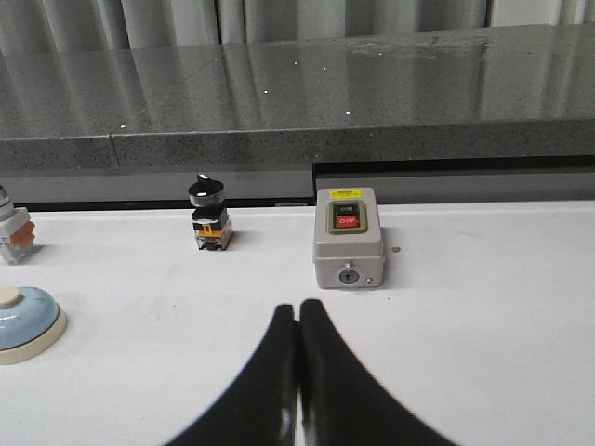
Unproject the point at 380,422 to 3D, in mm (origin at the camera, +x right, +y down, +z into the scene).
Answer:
(12, 29, 65)

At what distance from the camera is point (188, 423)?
0.957 feet

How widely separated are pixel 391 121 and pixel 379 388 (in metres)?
0.431

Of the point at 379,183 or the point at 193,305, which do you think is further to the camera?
the point at 379,183

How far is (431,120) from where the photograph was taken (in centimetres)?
47.2

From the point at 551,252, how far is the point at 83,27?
1158 mm

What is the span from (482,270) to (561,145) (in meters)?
0.161

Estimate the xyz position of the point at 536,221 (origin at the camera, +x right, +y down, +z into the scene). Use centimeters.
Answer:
(24.4, 0.9, 46.4)

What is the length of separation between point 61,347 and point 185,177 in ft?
0.771

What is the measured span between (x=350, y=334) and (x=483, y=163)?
266 mm

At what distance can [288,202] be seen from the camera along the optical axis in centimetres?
53.9

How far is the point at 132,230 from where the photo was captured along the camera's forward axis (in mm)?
509

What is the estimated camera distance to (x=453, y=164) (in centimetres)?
50.0

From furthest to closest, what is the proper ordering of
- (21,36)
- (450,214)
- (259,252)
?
(21,36) → (450,214) → (259,252)

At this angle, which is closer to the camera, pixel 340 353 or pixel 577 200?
pixel 340 353

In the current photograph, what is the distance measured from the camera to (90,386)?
0.322 m

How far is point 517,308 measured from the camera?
35.8 centimetres

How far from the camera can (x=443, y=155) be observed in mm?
472

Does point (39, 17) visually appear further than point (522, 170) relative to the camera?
Yes

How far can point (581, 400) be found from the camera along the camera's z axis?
28.3 centimetres

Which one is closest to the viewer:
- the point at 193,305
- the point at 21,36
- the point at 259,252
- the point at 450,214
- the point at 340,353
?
the point at 340,353

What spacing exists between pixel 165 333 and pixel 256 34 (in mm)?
880

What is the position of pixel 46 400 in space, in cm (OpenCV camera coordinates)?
(-16.9, 12.8, 31.5)
